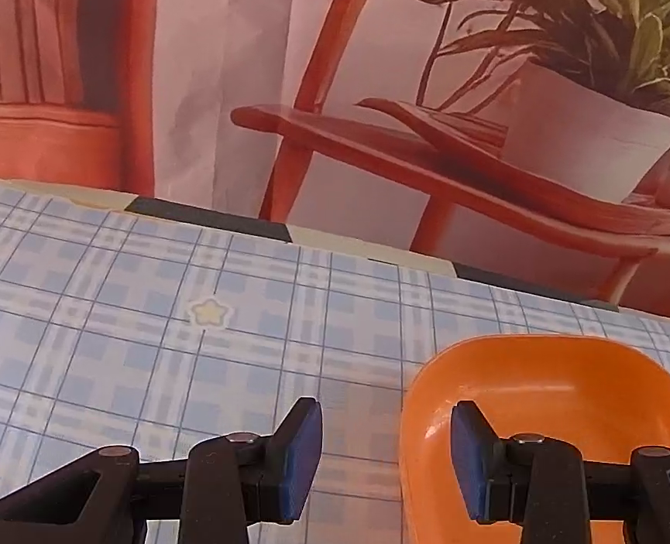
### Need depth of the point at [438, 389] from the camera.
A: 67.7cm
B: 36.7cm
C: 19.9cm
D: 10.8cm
C: 19.9cm

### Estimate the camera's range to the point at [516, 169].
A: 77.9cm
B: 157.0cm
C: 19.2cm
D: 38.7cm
D: 38.7cm

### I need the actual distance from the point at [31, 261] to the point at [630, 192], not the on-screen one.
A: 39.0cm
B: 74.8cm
A: 39.0cm

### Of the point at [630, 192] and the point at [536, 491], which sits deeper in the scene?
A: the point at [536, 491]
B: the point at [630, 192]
B: the point at [630, 192]

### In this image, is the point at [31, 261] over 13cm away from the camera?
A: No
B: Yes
B: Yes

